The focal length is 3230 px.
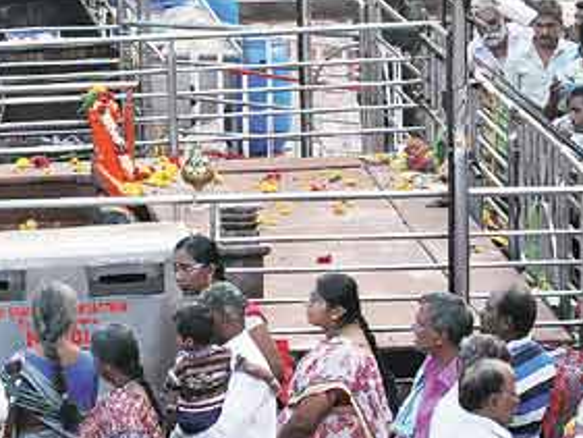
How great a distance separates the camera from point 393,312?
48.5 feet

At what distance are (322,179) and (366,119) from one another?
234cm

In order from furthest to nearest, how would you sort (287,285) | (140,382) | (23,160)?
(23,160), (287,285), (140,382)

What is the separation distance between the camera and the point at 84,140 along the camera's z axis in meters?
20.7

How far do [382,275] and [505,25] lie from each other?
8.29ft

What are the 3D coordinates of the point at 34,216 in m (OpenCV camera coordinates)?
(-1.36, -0.01, 17.15)

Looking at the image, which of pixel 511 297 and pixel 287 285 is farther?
pixel 287 285

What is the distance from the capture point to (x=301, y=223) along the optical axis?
54.5 feet

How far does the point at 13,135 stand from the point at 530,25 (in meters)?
4.86

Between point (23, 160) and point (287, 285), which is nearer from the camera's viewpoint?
point (287, 285)

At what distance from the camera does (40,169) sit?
58.6ft

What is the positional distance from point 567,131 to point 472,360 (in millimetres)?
3914

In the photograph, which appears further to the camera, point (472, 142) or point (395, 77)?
point (395, 77)

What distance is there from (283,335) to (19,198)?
3570mm

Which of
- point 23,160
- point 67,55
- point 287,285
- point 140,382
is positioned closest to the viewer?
point 140,382

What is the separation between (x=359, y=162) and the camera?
1800 centimetres

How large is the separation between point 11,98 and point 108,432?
848cm

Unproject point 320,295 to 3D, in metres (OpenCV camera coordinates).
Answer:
(0.11, 0.30, 12.47)

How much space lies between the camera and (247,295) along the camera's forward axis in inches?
567

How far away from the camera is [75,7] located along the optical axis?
25449 mm

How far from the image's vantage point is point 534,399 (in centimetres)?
1230

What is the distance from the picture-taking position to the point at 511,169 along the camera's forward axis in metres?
16.0

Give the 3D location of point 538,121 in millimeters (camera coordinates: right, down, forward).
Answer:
(1173, -463, 15343)
